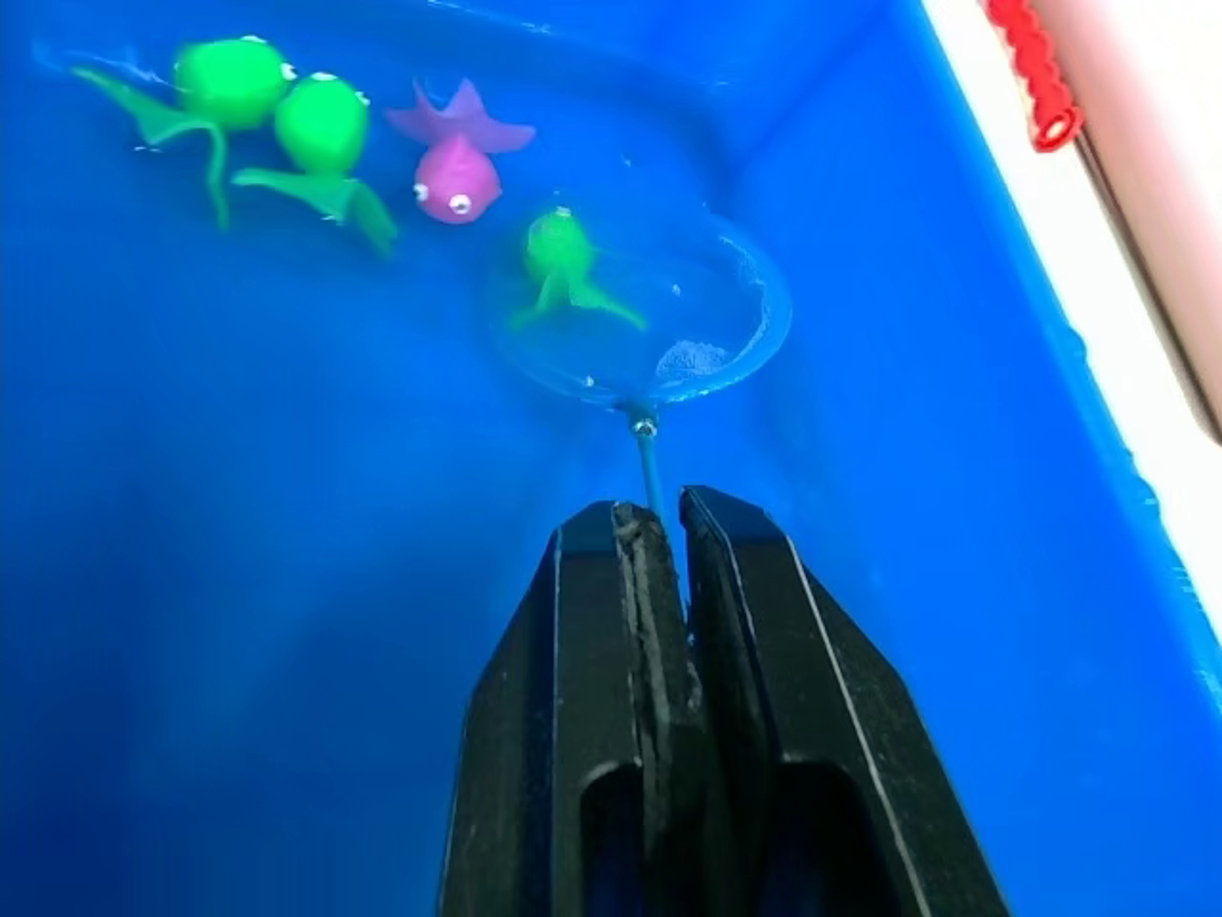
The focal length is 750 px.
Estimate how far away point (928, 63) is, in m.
0.17
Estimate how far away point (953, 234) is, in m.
0.17
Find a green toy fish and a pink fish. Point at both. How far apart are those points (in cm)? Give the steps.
Green toy fish: pixel (231, 85), depth ≈ 15.1 cm
Pink fish: pixel (455, 172), depth ≈ 16.8 cm
Difference across the image ≈ 4.4 cm
Depth difference = 16.8 - 15.1 = 1.7 cm
Total distance = √(difference across the image² + depth difference²) = √(4.4² + 1.7²) = 4.7 cm
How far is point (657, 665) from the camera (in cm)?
6.5
